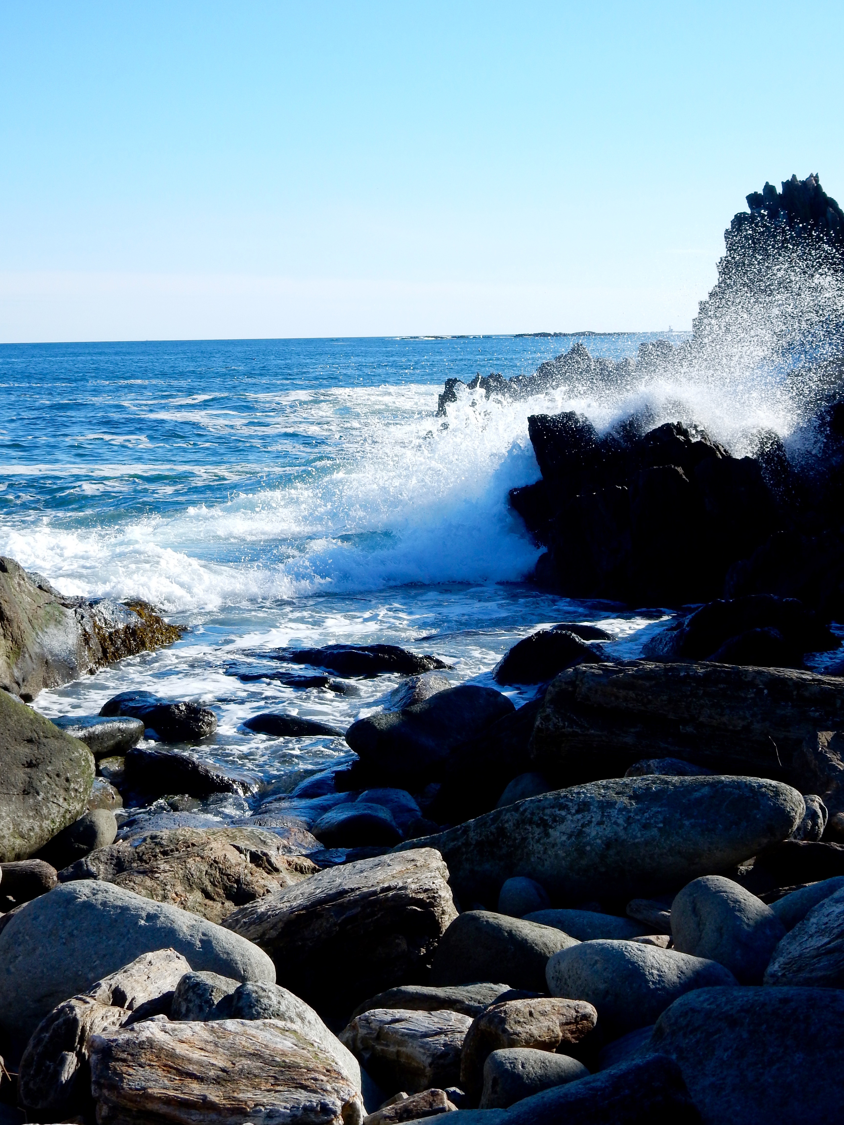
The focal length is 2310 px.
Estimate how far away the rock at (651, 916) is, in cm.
920.0
